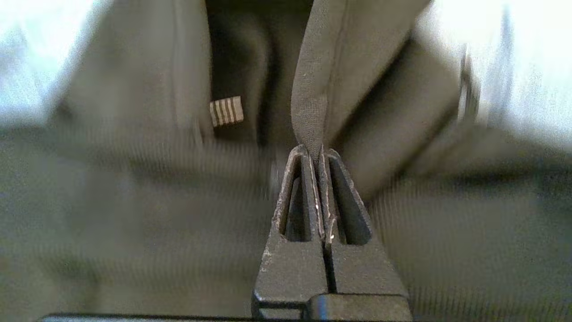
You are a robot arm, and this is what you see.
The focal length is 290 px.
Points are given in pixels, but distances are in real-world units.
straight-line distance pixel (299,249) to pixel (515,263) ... 12 centimeters
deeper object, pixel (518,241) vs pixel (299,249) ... pixel (518,241)
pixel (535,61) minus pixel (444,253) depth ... 5 centimeters
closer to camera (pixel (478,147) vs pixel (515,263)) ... pixel (515,263)
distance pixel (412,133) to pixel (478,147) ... 4 centimeters
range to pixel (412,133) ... 16 centimeters
